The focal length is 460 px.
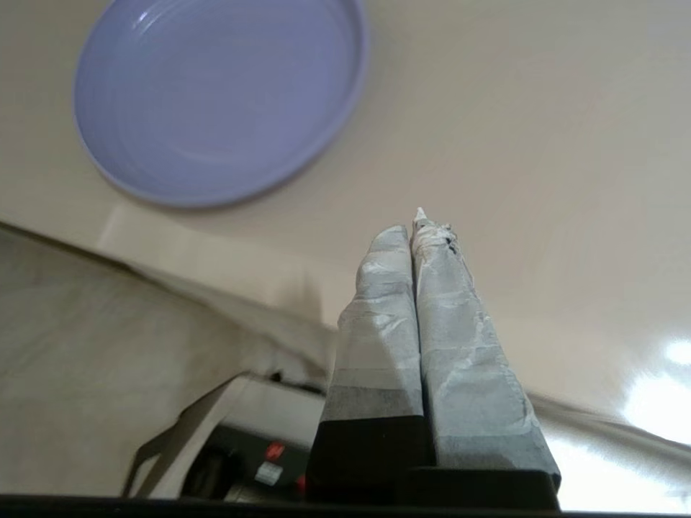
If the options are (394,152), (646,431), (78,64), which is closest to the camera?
(646,431)

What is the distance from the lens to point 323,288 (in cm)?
25.8

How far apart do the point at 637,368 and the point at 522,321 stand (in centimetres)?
5.9

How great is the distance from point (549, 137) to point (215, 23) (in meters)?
0.23

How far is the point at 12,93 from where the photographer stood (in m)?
0.34

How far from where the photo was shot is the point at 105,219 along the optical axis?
0.29 meters

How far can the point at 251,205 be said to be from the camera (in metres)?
0.28

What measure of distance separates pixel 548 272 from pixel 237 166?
0.19m

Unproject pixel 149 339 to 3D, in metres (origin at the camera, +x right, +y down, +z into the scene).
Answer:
(-0.475, 0.195, 1.154)

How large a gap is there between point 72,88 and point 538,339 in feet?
1.07

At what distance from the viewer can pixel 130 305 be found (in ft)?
3.86

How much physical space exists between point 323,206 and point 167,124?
0.402 feet

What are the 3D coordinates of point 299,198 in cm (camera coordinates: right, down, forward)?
(-2.7, -3.5, 27.6)

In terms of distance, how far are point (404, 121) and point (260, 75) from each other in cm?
10.1

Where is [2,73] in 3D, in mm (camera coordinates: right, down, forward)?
(-245, -133, 346)

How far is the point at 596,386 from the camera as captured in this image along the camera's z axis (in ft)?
0.72

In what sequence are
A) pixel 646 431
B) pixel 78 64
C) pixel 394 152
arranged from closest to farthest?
pixel 646 431 → pixel 394 152 → pixel 78 64

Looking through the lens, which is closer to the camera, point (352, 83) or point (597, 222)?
point (597, 222)

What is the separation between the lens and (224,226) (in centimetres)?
28.0

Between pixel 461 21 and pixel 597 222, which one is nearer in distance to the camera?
pixel 597 222

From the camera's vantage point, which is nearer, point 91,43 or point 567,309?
point 567,309

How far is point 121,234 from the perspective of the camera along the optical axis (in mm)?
290

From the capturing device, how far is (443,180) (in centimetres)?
26.3
